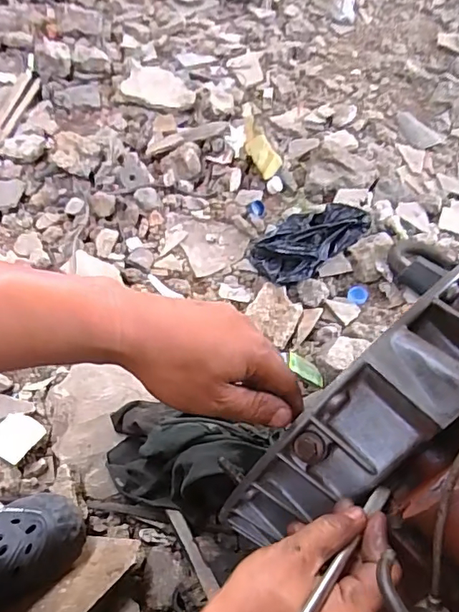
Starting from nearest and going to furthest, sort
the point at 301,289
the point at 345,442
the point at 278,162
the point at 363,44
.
the point at 345,442 → the point at 301,289 → the point at 278,162 → the point at 363,44

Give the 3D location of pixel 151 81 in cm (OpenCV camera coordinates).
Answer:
(-17.7, -45.0, 127.3)

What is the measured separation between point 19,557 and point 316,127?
40.99 inches

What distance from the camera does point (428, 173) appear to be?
3.758ft

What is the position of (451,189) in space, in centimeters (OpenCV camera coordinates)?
(43.9, -20.0, 111.6)

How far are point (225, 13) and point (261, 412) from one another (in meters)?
1.428

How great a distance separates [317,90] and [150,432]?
0.961m

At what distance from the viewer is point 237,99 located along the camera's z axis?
4.184 feet

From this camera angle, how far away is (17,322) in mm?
262

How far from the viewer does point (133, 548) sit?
56.9 centimetres

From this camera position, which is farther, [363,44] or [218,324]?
[363,44]

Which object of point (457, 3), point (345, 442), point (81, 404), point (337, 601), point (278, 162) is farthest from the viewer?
point (457, 3)

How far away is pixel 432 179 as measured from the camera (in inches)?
44.58

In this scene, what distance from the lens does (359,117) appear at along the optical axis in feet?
4.094

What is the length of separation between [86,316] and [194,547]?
0.436 metres

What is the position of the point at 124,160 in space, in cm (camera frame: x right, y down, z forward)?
(-21.2, -25.7, 110.5)

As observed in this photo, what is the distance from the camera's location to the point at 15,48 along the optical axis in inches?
51.08

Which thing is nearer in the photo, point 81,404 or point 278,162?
point 81,404

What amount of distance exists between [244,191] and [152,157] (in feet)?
0.674

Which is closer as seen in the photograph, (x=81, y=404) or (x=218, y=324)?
(x=218, y=324)

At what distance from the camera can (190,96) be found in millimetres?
1241

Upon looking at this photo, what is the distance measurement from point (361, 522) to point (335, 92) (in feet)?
3.908

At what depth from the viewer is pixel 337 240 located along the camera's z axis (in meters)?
0.916
